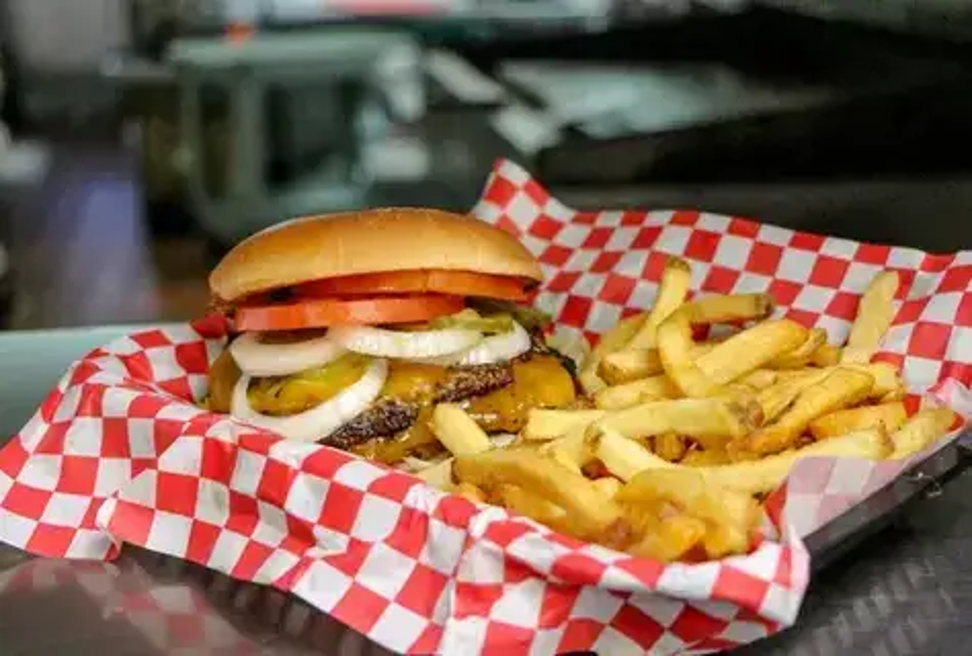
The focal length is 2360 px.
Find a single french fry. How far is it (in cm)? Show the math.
Pixel: (786, 462)
Edge pixels: (708, 480), (888, 439)
Size in pixels = √((888 - 708)² + (480 - 439)²) = 185 px
True size ≈ 5.5 cm
Distance = focal length · true size / size in pixels = 2360 · 5.5 / 185 = 70.2 cm
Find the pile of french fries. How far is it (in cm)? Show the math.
Pixel: (694, 423)
Edge pixels: (427, 480), (895, 370)
Size in pixels = √((895 - 427)² + (480 - 370)²) = 481 px
True size ≈ 14.7 cm
Distance = focal length · true size / size in pixels = 2360 · 14.7 / 481 = 72.1 cm
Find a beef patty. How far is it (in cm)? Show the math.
Pixel: (409, 411)
Edge pixels: (322, 443), (511, 365)
Size in pixels = √((511 - 322)² + (443 - 365)²) = 204 px
True size ≈ 6.7 cm
Distance = focal length · true size / size in pixels = 2360 · 6.7 / 204 = 77.5 cm
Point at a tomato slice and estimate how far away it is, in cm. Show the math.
Pixel: (421, 283)
Edge pixels: (300, 285), (528, 285)
Size in pixels = 528 - 300 = 228 px
True size ≈ 7.8 cm
Distance = focal length · true size / size in pixels = 2360 · 7.8 / 228 = 80.7 cm
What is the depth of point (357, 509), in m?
0.686
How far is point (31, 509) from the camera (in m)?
0.758
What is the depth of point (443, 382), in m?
0.790
